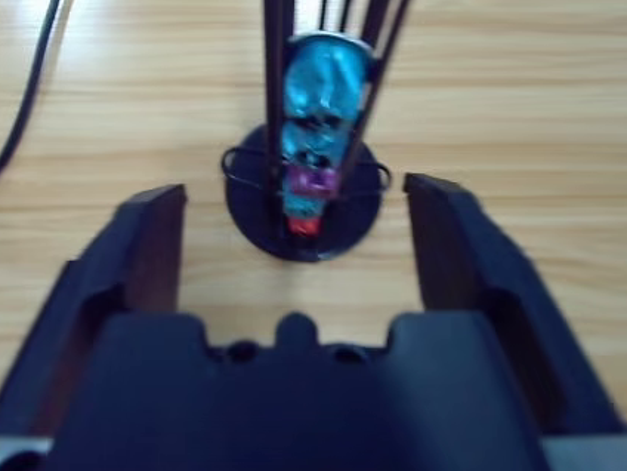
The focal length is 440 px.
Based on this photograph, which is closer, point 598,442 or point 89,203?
point 598,442

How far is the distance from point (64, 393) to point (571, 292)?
320 millimetres

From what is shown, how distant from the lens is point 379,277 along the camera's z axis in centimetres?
29.7

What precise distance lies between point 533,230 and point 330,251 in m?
0.15

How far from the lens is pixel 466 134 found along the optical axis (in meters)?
0.34

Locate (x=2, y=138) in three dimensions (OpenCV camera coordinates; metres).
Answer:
(-0.220, -0.068, 0.298)

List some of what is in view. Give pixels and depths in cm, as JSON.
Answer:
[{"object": "capsule rack", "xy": [312, 151], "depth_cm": 17.4}]

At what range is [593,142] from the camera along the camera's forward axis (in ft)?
1.13

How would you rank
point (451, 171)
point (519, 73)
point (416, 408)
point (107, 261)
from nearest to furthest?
point (416, 408) < point (107, 261) < point (451, 171) < point (519, 73)

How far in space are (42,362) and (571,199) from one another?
351 millimetres

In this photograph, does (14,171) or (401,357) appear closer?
(401,357)

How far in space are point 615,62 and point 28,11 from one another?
0.48 m

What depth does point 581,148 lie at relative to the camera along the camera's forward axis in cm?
34.2

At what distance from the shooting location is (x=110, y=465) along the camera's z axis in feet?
0.16

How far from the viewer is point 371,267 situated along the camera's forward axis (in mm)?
298

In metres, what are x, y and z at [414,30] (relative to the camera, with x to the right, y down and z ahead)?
(0.084, -0.171, 0.360)

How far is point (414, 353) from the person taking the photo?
0.06 m

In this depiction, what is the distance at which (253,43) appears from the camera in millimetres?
343
